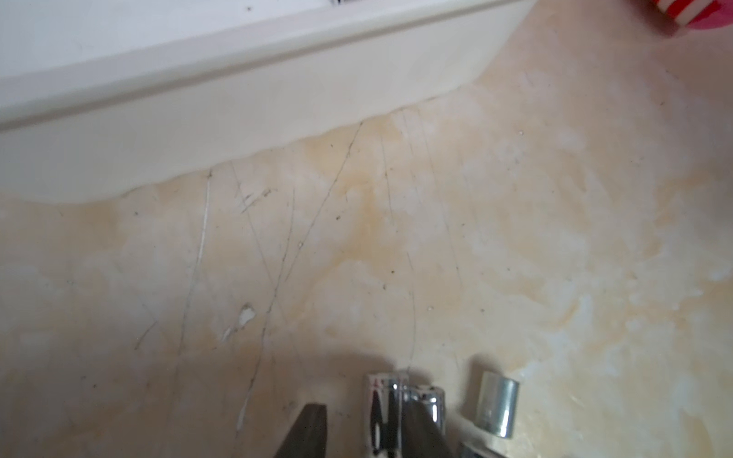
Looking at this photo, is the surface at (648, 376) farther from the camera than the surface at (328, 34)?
yes
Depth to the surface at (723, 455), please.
roughly 5.0 inches
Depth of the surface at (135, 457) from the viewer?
roughly 3.9 inches
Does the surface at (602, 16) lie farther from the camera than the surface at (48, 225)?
yes
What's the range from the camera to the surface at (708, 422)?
roughly 5.2 inches
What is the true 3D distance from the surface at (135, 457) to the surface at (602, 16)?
roughly 11.9 inches
